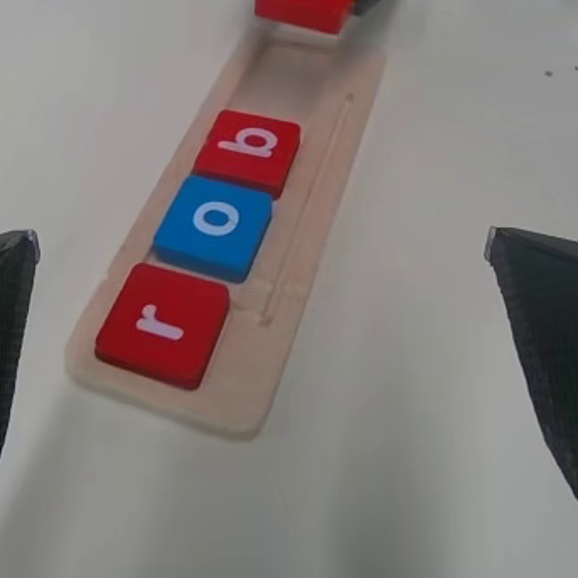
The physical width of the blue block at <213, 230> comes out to 0.031 metres.
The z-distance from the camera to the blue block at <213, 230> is 0.204 metres.
